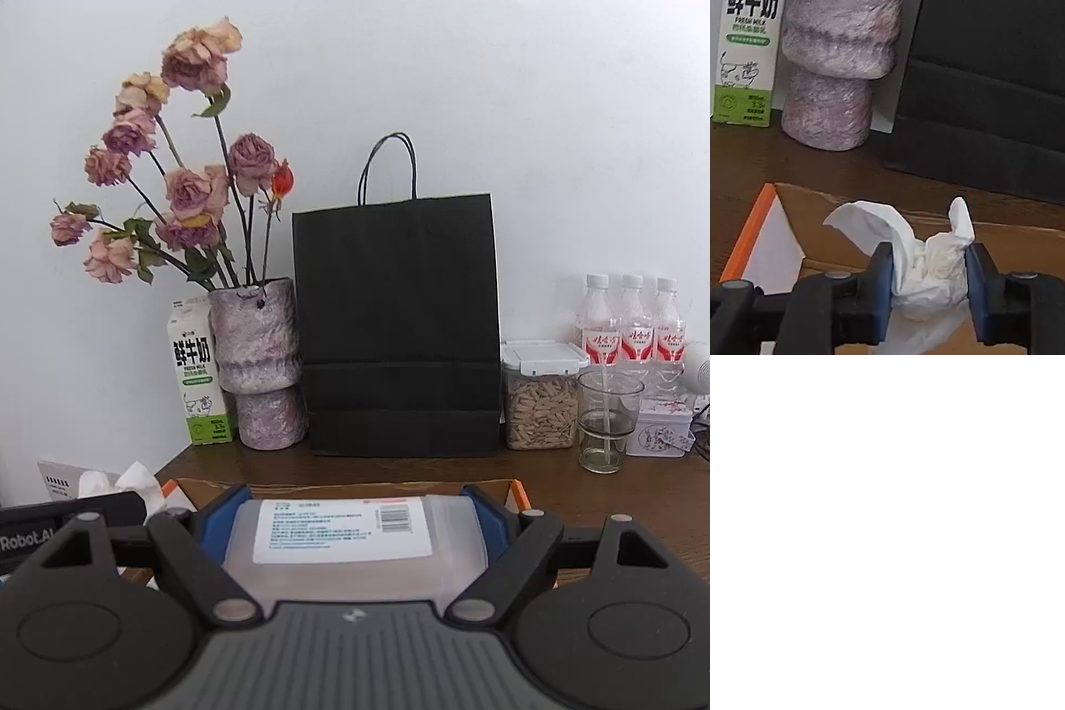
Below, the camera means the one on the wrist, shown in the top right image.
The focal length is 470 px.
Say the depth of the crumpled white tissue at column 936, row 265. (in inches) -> 5.7 inches
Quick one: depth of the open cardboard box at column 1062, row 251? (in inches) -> 13.9 inches
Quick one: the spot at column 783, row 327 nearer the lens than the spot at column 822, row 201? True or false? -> true
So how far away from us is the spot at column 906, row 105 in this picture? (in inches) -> 19.8 inches
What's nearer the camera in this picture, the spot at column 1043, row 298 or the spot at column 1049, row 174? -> the spot at column 1043, row 298
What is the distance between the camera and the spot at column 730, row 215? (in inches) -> 15.9 inches
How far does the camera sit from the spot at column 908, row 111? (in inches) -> 19.9 inches
